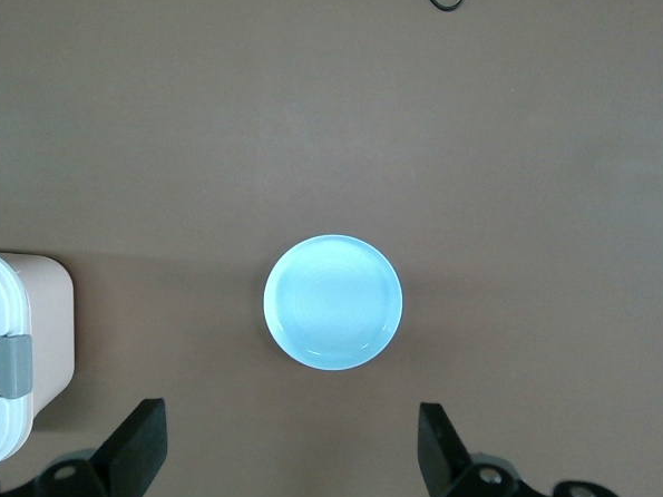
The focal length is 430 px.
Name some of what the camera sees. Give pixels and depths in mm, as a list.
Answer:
- box (10, 356): 433 mm

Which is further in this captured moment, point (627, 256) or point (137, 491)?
point (627, 256)

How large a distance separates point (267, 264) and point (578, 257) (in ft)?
1.40

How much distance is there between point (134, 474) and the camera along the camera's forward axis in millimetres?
121

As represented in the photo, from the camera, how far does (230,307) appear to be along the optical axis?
59.1 cm

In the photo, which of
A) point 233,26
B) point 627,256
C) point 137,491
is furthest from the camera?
point 627,256

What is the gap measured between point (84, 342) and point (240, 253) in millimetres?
254

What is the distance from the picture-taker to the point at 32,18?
54.4 centimetres

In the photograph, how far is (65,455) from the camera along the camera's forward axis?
0.60 meters

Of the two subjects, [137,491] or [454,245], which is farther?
[454,245]

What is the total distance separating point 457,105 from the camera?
57.0 cm

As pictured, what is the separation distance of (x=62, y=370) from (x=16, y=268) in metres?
0.16

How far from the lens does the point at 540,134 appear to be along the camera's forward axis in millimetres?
576

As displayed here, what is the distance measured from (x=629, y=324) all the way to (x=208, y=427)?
2.009ft

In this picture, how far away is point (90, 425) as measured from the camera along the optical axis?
602mm

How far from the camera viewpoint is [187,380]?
0.60 metres

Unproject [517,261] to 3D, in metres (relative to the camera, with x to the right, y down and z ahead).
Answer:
(0.255, 0.018, 0.593)

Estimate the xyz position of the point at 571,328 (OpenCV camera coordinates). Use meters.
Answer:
(0.336, 0.112, 0.605)
